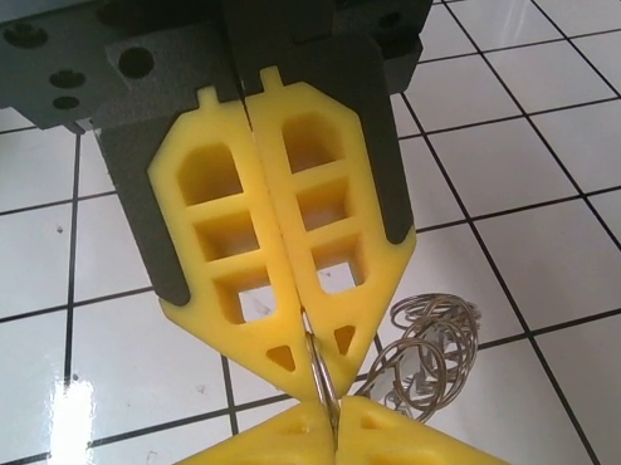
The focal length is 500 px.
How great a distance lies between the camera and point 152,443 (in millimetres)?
293

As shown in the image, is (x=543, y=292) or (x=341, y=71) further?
(x=543, y=292)

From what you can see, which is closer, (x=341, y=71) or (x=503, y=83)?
(x=341, y=71)

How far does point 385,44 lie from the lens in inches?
5.15

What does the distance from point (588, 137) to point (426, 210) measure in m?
0.175

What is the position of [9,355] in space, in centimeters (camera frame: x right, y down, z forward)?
(-19.9, 8.1, 32.9)

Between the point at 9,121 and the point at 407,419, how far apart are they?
506 mm

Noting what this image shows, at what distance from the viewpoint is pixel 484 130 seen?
1.453 ft

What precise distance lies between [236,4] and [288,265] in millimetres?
47

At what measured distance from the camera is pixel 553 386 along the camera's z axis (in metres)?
0.305

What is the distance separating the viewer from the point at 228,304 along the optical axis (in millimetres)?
97

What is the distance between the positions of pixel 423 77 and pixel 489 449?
348 millimetres

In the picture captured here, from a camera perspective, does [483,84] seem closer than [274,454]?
No

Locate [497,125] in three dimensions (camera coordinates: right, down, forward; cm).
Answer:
(17.0, -9.7, 44.7)

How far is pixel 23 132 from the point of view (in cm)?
45.8

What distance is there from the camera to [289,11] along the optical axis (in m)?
0.088

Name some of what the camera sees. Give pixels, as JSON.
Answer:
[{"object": "keyring", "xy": [324, 393]}]

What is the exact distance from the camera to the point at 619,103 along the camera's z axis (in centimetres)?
45.9
